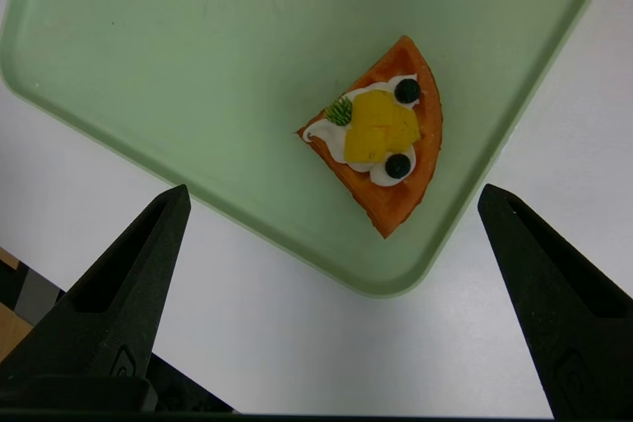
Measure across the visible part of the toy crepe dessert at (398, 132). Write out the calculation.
Actual size ≈ 7.1 cm
Endpoints: (343, 183), (439, 96)
Apparent size = √((439 − 343)² + (183 − 96)²) = 130 px
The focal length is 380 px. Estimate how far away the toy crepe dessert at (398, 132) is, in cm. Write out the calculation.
Distance = focal length × actual size / apparent size = 380 × 7.1 / 130 = 20.8 cm
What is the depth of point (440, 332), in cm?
25.3
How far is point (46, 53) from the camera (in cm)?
31.1
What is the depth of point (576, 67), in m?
0.218
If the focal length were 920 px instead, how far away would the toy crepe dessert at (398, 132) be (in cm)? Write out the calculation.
Distance = focal length × actual size / apparent size = 920 × 7.1 / 130 = 50.2 cm
